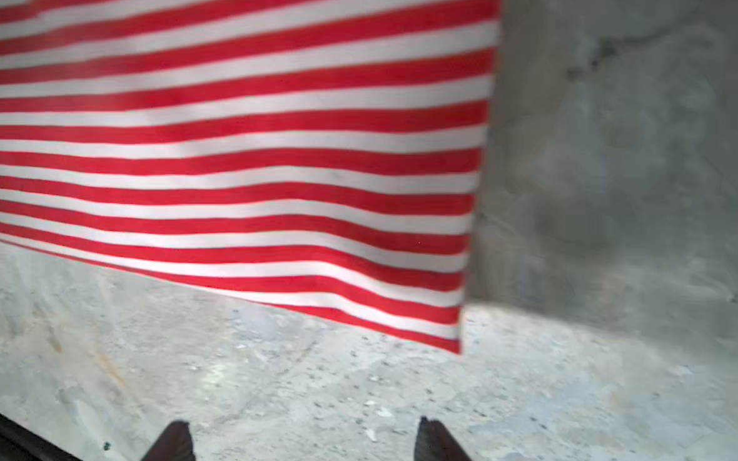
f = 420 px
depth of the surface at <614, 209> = 10.7 cm
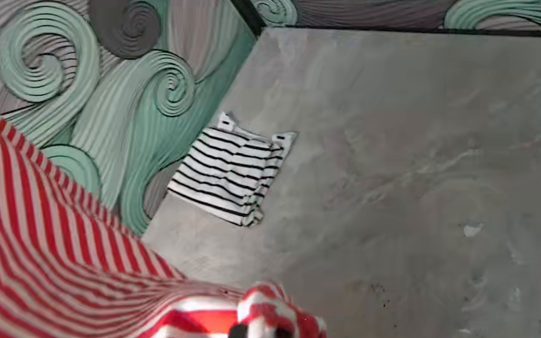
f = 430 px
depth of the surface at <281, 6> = 90.0 cm
